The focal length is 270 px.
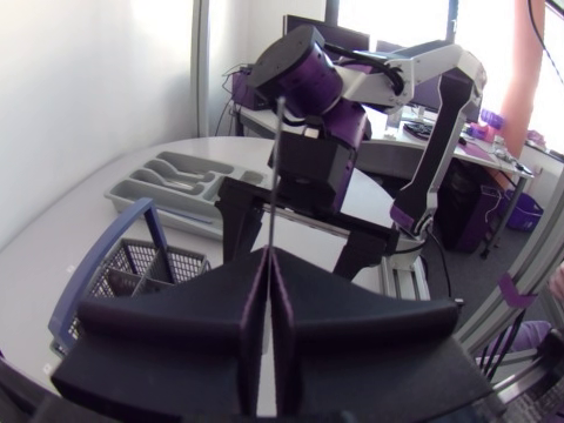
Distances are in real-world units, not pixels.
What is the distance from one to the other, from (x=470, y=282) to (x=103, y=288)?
74.75 inches

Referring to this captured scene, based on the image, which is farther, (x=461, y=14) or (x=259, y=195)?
(x=461, y=14)

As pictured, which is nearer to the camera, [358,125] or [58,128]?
[358,125]

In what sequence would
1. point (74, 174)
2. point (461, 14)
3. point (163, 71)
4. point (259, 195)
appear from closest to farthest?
point (259, 195), point (74, 174), point (163, 71), point (461, 14)

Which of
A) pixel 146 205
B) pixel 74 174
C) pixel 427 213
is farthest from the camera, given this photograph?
pixel 74 174

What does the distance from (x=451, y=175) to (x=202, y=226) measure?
6.507 ft

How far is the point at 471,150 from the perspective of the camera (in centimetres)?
134.7

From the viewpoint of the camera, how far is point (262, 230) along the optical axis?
1.978 ft

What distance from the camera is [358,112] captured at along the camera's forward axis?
219 millimetres

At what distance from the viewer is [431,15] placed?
1619 millimetres

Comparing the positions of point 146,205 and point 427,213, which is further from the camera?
point 427,213

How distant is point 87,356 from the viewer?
0.03 metres

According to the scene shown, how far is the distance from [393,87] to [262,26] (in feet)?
7.50

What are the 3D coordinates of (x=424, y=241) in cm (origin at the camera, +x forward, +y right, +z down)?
(46.3, 27.7, 6.2)

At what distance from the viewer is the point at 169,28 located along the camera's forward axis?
92.4 cm

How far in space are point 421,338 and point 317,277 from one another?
0.119 ft

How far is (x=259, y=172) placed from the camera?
75.4 cm

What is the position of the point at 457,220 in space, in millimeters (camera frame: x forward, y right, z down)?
(1600, 1248, 85)

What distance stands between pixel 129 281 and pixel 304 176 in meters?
0.31

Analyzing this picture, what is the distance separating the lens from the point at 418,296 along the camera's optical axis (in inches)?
16.66

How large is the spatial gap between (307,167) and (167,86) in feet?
3.90

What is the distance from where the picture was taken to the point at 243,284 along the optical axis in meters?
0.07

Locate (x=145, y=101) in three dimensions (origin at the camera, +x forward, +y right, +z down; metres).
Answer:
(0.935, -0.568, -0.451)
